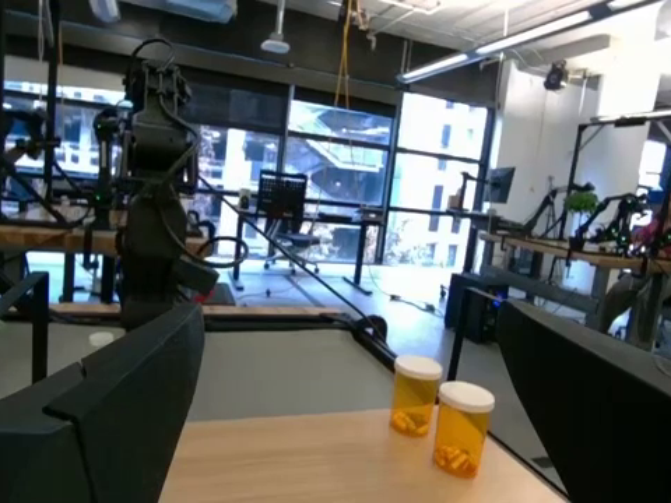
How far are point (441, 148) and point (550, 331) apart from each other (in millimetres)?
4768

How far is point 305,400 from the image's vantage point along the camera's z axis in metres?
0.540

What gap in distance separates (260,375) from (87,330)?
0.281 meters

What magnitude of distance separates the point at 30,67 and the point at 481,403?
382.8cm

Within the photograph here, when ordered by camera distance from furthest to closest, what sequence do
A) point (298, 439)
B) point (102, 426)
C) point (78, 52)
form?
point (78, 52), point (298, 439), point (102, 426)

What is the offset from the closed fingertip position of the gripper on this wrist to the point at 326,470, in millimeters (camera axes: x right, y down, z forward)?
(-15, 175, 290)

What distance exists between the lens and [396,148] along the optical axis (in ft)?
14.888

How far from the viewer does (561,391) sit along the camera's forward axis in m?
0.086

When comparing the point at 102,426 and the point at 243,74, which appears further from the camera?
the point at 243,74

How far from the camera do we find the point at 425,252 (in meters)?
4.666

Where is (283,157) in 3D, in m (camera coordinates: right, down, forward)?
(-0.500, -0.897, 4.301)

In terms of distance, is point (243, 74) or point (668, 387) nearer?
point (668, 387)

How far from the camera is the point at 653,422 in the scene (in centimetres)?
6.8

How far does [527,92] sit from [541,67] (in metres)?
0.256

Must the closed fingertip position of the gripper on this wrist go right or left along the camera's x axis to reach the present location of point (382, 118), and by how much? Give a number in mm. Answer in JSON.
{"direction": "right", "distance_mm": 453}

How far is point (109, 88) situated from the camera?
3.742 meters

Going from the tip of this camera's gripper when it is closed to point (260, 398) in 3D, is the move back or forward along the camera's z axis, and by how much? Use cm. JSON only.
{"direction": "forward", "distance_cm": 42.0}

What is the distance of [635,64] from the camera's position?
13.703 ft

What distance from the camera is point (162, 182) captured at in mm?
438

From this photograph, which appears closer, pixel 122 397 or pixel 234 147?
pixel 122 397

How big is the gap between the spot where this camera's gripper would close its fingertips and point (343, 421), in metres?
0.402

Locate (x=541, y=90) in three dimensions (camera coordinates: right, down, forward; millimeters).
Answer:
(1974, -1548, 4391)

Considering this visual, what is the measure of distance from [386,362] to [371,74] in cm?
419.6

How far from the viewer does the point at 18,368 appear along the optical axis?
0.524m

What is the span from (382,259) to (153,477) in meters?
4.552

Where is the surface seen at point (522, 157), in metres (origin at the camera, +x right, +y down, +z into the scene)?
(1.803, -0.913, 4.437)

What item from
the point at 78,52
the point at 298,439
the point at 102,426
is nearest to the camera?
the point at 102,426
